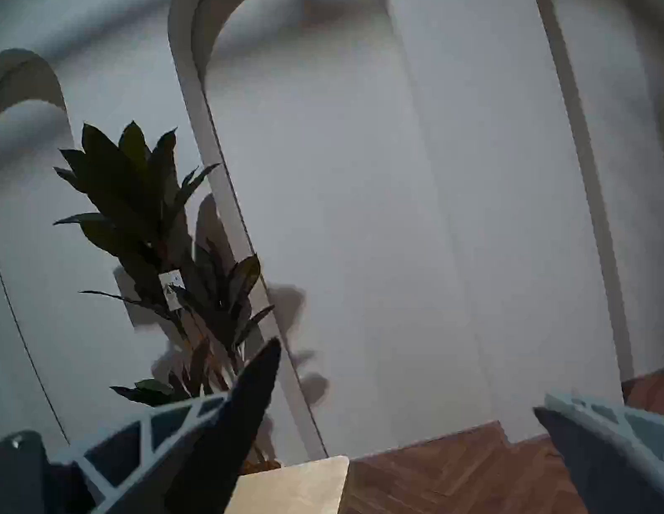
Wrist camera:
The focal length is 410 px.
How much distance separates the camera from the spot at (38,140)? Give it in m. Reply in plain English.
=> About 1.80m from the camera.
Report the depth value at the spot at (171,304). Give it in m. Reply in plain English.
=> I'd estimate 1.41m.
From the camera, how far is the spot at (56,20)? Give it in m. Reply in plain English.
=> The spot at (56,20) sits about 1.55m away.
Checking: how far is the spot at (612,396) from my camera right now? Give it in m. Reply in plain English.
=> I'd say 1.38m.
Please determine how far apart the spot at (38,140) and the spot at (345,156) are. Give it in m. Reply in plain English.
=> My estimate is 1.39m.
